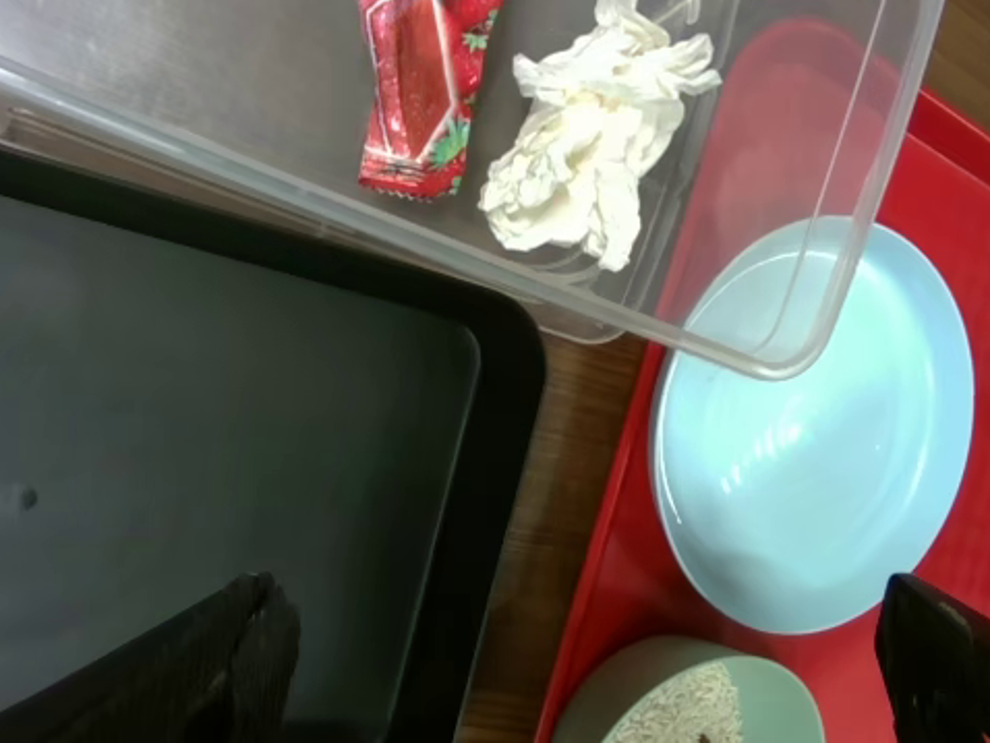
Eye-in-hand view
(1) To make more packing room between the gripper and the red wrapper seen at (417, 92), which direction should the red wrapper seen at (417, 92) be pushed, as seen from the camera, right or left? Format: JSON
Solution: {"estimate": "left"}
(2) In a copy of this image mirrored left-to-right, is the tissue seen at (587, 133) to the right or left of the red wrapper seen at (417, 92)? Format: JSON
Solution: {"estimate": "left"}
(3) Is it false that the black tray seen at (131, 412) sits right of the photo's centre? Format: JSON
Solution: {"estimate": "yes"}
